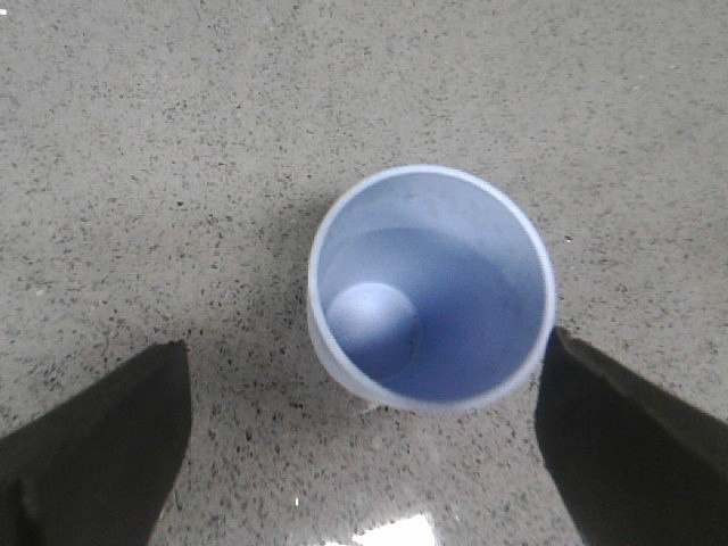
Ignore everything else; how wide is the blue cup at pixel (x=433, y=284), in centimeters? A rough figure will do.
8 cm
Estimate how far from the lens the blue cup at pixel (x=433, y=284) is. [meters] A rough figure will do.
0.25 m
